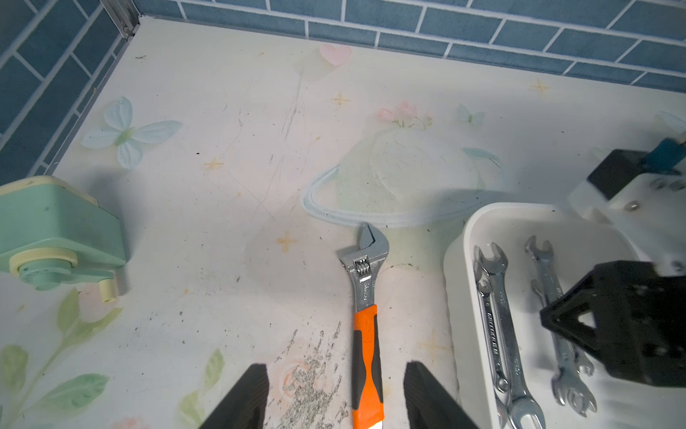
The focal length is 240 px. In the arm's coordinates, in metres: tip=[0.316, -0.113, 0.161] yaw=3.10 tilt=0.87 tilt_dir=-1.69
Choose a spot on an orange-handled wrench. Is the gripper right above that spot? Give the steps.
Orange-handled wrench: pixel (363, 262)
Going straight down, the gripper lands at: (321, 347)
Offset right in the image ≈ 0.042 m
Offset up in the image ≈ 0.077 m
Image right, in the arm's axes = (cos(yaw), sin(yaw)) = (cos(3.10), sin(3.10)) = (-0.999, 0.042)
Image up, in the arm's axes = (-sin(yaw), cos(yaw)) = (-0.042, -0.999)
Move = offset right * image right + offset up * image up = 0.042 * (-0.999, 0.042) + 0.077 * (-0.042, -0.999) = (-0.045, -0.075) m
Goal = tip + move = (0.316, -0.113) + (-0.045, -0.075) = (0.271, -0.188) m
Distance to move = sqrt((-0.045)^2 + (-0.075)^2) = 0.087 m
Lined up (within 0.02 m)? 0.087 >= 0.02, so no
